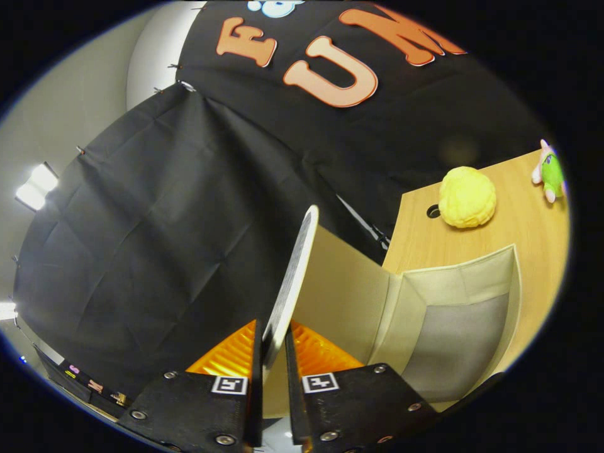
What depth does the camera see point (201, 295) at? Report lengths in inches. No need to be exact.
28 inches

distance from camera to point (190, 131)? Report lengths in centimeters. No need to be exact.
83 centimeters

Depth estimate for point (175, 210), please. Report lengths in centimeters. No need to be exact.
74 centimeters

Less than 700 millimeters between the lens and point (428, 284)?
yes

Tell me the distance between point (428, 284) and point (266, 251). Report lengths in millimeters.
654 millimeters

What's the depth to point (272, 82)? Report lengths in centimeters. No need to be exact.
67 centimeters

